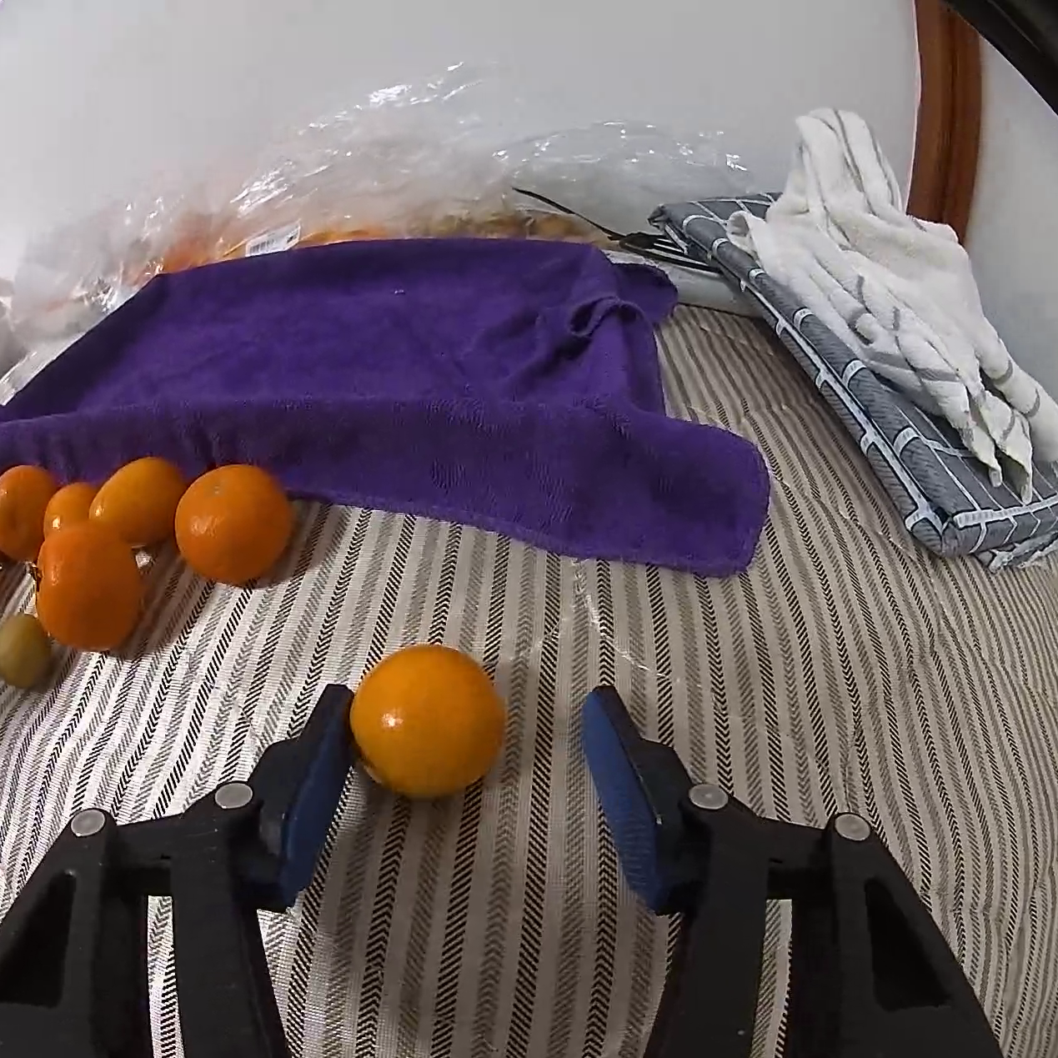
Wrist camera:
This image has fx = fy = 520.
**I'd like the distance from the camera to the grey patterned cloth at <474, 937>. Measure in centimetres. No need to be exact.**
Around 9 cm.

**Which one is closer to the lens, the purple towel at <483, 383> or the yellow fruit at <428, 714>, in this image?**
The yellow fruit.

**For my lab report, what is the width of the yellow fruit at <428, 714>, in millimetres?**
Around 32 mm.

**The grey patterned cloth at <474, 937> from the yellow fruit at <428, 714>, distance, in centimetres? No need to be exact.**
Around 5 cm.

